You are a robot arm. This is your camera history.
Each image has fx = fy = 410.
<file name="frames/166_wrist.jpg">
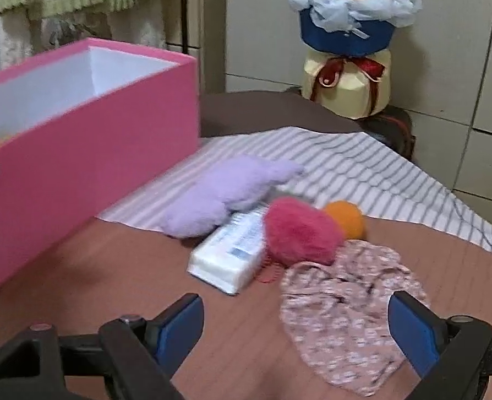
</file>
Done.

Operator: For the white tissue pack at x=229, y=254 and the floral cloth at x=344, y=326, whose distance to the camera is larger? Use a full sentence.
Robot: For the white tissue pack at x=229, y=254 versus the floral cloth at x=344, y=326, the deeper object is the white tissue pack.
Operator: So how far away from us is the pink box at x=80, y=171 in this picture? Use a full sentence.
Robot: The range from the camera to the pink box at x=80, y=171 is 32.9 centimeters.
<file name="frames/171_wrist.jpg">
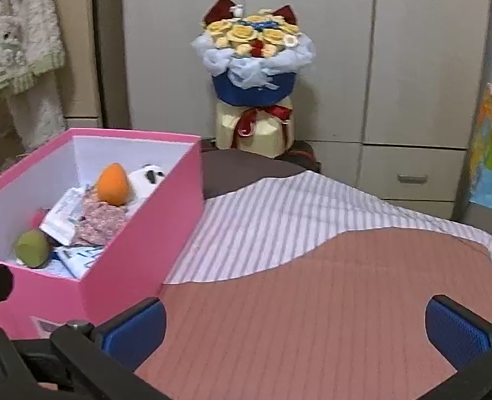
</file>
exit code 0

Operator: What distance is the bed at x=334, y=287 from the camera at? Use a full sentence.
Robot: Looking through the camera, the bed at x=334, y=287 is about 41.8 centimeters away.
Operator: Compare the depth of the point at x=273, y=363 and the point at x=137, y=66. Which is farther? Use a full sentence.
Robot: When the point at x=273, y=363 and the point at x=137, y=66 are compared by camera distance, the farther is the point at x=137, y=66.
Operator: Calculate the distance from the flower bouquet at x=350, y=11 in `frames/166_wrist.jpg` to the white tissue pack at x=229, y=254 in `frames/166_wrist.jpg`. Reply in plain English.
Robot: Straight-line distance, the flower bouquet at x=350, y=11 in `frames/166_wrist.jpg` to the white tissue pack at x=229, y=254 in `frames/166_wrist.jpg`: 54.9 centimeters.
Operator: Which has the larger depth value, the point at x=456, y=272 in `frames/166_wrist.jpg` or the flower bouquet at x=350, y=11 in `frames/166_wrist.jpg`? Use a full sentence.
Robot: When the point at x=456, y=272 in `frames/166_wrist.jpg` and the flower bouquet at x=350, y=11 in `frames/166_wrist.jpg` are compared by camera distance, the farther is the flower bouquet at x=350, y=11 in `frames/166_wrist.jpg`.
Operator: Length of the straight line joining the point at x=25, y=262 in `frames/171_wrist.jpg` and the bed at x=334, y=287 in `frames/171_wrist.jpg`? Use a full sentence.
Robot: The Euclidean distance from the point at x=25, y=262 in `frames/171_wrist.jpg` to the bed at x=334, y=287 in `frames/171_wrist.jpg` measures 35.1 centimeters.
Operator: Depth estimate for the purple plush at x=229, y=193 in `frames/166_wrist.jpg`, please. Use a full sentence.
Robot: Along the camera's viewing axis, the purple plush at x=229, y=193 in `frames/166_wrist.jpg` is 32.0 centimeters out.
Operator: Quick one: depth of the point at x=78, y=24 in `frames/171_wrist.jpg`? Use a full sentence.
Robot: The point at x=78, y=24 in `frames/171_wrist.jpg` has a depth from the camera of 115.6 centimeters.
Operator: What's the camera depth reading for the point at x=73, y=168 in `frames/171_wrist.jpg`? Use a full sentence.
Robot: The distance from the camera to the point at x=73, y=168 in `frames/171_wrist.jpg` is 55.9 centimeters.
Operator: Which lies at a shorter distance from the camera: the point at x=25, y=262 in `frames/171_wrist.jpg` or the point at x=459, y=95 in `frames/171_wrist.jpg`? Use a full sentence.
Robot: Depth-wise, of the point at x=25, y=262 in `frames/171_wrist.jpg` and the point at x=459, y=95 in `frames/171_wrist.jpg`, the nearer is the point at x=25, y=262 in `frames/171_wrist.jpg`.
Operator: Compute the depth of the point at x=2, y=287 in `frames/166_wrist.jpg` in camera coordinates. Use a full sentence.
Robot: The camera sees the point at x=2, y=287 in `frames/166_wrist.jpg` at a depth of 28.3 centimeters.
